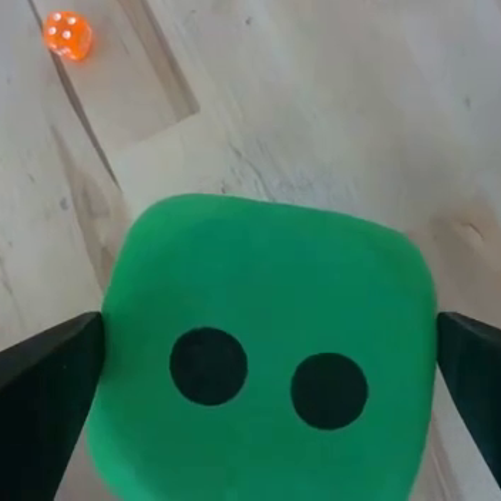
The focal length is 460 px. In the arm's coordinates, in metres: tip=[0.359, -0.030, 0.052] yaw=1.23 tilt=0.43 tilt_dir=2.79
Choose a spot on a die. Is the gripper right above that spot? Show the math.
Die: pixel (269, 346)
Spot straight below the gripper: (272, 329)
Error right in the picture ≈ -0.001 m
Error up in the picture ≈ -0.003 m
Picture right, in the arm's axes = (cos(yaw), sin(yaw)) = (cos(1.23), sin(1.23)) = (0.334, 0.942)
Picture up, in the arm's axes = (-sin(yaw), cos(yaw)) = (-0.942, 0.334)
Move = error right × picture right + error up × picture up = -0.001 × (0.334, 0.942) + (-0.003) × (-0.942, 0.334) = (0.002, -0.002) m
Goal = tip + move = (0.359, -0.030) + (0.002, -0.002) = (0.361, -0.032) m
Length of the move = √(0.002² + (-0.002)²) = 0.003 m
Lined up (within 0.02 m)? 0.003 < 0.02, so yes
